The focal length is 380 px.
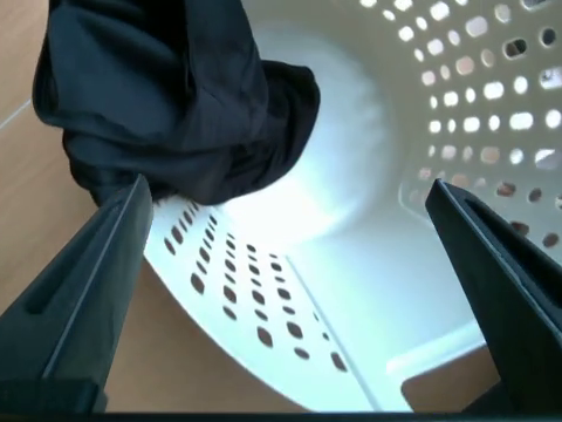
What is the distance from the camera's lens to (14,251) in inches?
20.26

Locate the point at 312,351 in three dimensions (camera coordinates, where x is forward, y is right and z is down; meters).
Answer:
(0.310, 0.026, 0.115)

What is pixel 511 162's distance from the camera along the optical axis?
36.3 cm

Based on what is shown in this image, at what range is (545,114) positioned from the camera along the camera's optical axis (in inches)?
12.91

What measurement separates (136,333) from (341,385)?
0.39 meters

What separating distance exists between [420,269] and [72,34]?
1.130 ft

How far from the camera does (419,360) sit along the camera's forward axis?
11.68 inches

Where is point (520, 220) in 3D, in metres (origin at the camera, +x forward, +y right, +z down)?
(0.335, 0.209, 0.009)

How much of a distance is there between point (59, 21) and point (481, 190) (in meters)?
0.39

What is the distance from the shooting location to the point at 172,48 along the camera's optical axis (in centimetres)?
23.9

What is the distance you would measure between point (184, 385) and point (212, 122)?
46.7 cm

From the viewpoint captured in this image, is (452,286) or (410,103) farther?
(410,103)

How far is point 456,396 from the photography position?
0.64 meters

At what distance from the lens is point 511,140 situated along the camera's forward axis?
0.36 metres

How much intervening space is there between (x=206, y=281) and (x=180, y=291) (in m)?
0.05

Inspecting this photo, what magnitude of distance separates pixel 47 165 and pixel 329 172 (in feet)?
1.30

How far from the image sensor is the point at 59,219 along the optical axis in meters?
0.52

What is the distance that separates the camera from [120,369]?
56.5 centimetres

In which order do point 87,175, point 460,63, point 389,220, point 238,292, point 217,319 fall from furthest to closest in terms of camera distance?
point 389,220 > point 460,63 > point 238,292 > point 217,319 > point 87,175

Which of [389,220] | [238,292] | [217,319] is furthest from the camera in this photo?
[389,220]

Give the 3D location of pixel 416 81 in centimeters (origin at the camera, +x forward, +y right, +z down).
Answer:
(48.6, 17.3, -16.5)

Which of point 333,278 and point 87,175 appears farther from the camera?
point 333,278
